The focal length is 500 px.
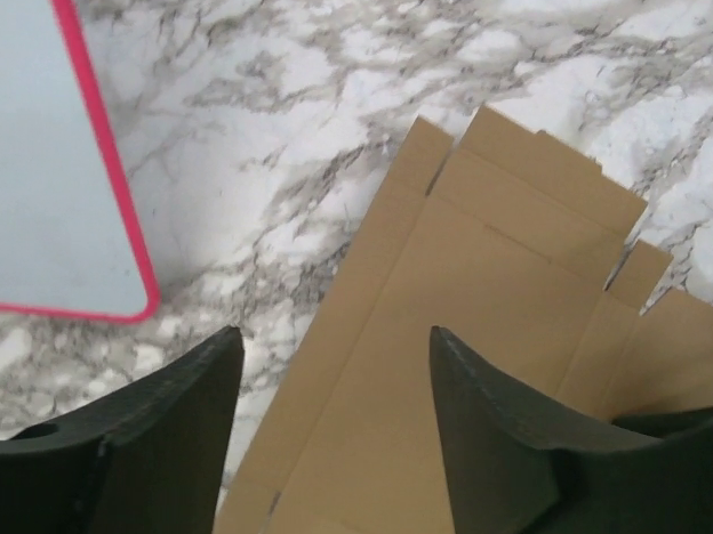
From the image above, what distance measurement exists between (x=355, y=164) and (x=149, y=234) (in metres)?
0.141

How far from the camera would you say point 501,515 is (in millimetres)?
78

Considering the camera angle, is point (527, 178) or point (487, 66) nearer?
point (527, 178)

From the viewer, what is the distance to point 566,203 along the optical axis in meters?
0.315

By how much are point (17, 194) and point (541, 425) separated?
24.5 cm

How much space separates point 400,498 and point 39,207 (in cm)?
25.5

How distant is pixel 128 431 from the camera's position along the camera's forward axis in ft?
0.243

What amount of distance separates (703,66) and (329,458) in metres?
0.363

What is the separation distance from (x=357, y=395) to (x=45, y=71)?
0.737ft

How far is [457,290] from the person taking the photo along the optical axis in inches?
12.16

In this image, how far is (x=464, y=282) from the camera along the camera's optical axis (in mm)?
309

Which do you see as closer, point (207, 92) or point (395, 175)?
point (395, 175)

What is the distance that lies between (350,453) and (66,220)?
20.2cm

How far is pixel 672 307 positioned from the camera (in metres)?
0.320

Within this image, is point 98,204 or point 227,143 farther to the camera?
point 227,143

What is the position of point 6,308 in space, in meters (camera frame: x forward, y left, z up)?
(0.285, 0.203, -0.024)

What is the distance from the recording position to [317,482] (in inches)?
11.74

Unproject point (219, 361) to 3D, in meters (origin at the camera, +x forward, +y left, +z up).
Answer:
(0.121, 0.033, -0.023)

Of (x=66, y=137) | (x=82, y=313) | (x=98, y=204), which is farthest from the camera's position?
(x=82, y=313)

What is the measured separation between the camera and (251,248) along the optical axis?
1.048ft

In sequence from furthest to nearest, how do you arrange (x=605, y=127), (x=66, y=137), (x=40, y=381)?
(x=605, y=127)
(x=40, y=381)
(x=66, y=137)

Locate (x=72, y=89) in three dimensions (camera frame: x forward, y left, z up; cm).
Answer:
(19.0, 10.9, 6.8)

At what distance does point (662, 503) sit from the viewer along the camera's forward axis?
43 millimetres
